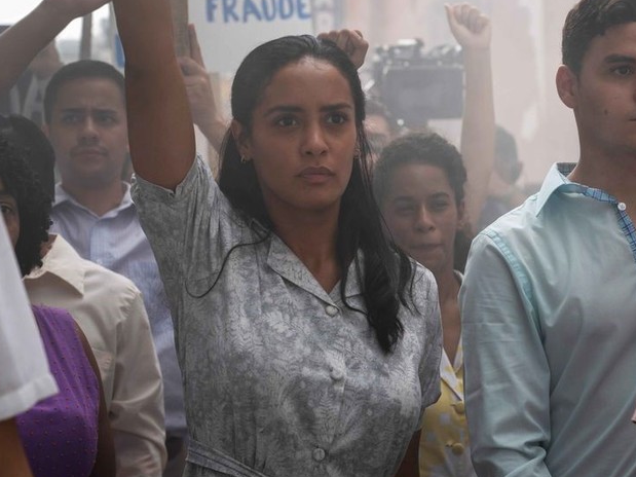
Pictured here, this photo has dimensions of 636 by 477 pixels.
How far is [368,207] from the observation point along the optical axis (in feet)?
9.10

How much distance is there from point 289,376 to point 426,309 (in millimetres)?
451

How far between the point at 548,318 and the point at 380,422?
0.42 metres

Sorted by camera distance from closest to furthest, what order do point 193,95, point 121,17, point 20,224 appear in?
point 121,17, point 20,224, point 193,95

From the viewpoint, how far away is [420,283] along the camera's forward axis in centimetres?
272

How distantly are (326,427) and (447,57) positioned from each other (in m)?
2.86

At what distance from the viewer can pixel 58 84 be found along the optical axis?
428 centimetres

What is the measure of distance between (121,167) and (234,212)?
68.0 inches

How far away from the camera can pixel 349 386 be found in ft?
7.89

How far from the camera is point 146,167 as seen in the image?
2401mm

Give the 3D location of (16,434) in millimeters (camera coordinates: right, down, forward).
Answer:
(-349, 227, 1485)

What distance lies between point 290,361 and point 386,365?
0.22 m

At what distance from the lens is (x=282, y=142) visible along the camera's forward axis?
261 cm

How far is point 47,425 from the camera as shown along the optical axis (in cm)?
256

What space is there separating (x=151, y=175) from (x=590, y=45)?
103 cm

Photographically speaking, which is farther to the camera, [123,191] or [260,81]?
[123,191]

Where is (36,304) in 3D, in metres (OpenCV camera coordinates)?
(-0.66, 0.15, 2.98)

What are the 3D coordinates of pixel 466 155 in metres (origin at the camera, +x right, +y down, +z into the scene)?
(0.55, -0.30, 4.68)

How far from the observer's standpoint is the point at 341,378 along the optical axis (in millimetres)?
2397

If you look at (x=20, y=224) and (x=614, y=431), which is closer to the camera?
(x=614, y=431)

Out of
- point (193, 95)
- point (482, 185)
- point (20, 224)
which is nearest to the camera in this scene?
point (20, 224)

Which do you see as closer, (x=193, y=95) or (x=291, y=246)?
(x=291, y=246)

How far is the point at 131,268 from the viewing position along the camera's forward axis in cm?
391
